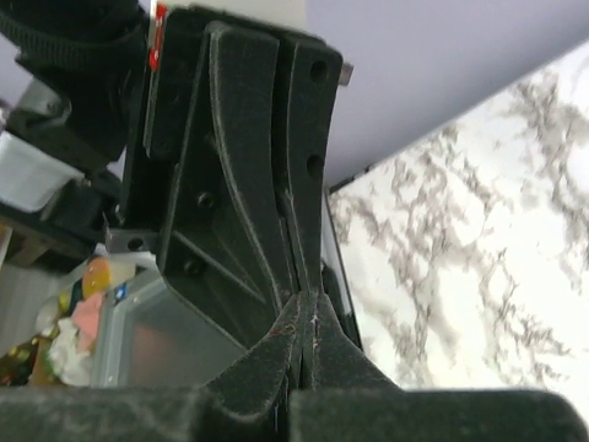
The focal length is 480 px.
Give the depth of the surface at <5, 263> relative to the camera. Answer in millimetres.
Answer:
2451 mm.
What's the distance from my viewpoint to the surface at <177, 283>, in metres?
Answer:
0.186 m.
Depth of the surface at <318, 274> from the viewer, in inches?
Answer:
6.3 in.
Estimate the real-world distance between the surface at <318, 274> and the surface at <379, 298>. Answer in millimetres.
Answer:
518 mm.
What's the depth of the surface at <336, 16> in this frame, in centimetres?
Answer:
64.8 cm.
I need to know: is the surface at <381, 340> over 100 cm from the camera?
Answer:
No.
